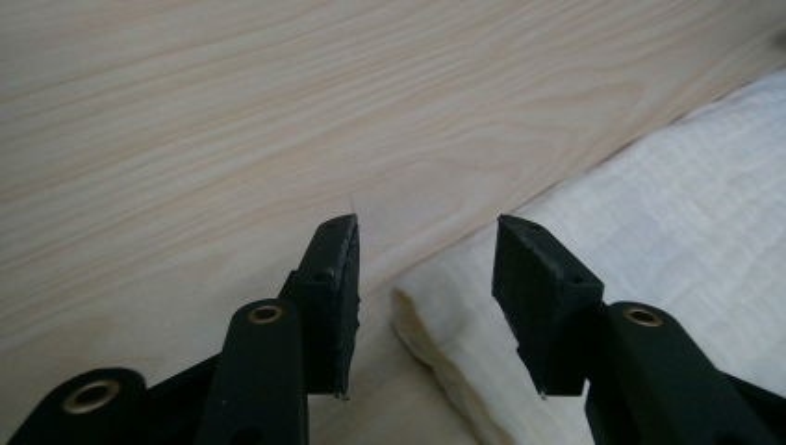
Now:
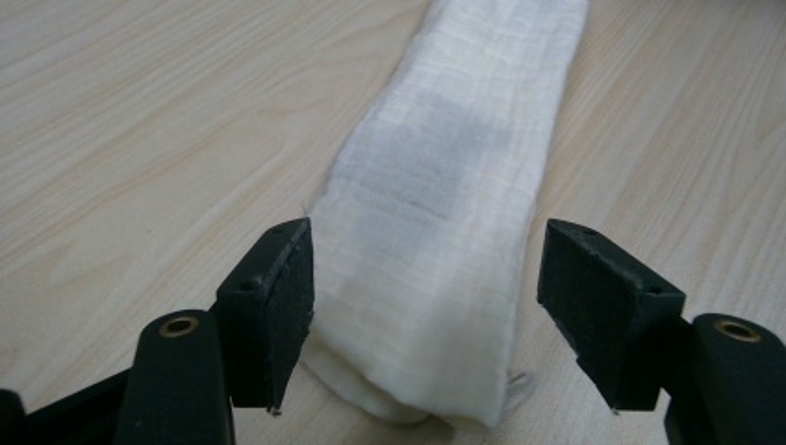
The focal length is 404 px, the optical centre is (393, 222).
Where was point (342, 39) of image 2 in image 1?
[534, 101]
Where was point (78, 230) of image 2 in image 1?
[239, 241]
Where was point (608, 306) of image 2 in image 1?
on the gripper
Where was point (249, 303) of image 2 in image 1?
on the gripper
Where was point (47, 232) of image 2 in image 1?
[209, 234]
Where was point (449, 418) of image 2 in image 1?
out of view
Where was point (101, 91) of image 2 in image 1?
[283, 93]
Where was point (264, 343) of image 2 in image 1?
on the gripper
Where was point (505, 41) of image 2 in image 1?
[713, 149]
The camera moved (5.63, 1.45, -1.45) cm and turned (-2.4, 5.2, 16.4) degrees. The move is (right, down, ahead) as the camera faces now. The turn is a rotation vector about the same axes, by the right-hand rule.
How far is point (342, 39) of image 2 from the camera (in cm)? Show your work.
In image 1: (534, 101)
Lens distortion: small
Without the rotation = (534, 101) rotated by (2.4, -5.2, -16.4) degrees = (455, 56)
Disparity in x = 455 - 342 = 113 px
Pixels from centre = 455 - 393 = 62 px
Depth = (focal length · move right - pixels from centre · move ahead) / disparity = (404 · 5.63 - 62 · (-1.45)) / 113 = (2274.52 - (-89.9)) / 113 = 2364.42 / 113 = 20.9 cm
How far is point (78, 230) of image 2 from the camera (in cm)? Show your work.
In image 1: (239, 241)
Lens distortion: small
Without the rotation = (239, 241) rotated by (2.4, -5.2, -16.4) degrees = (206, 274)
Disparity in x = 206 - 78 = 128 px
Pixels from centre = 206 - 393 = -187 px
Depth = (focal length · move right - pixels from centre · move ahead) / disparity = (404 · 5.63 - (-187) · (-1.45)) / 128 = (2274.52 - 271.15) / 128 = 2003.37 / 128 = 15.7 cm
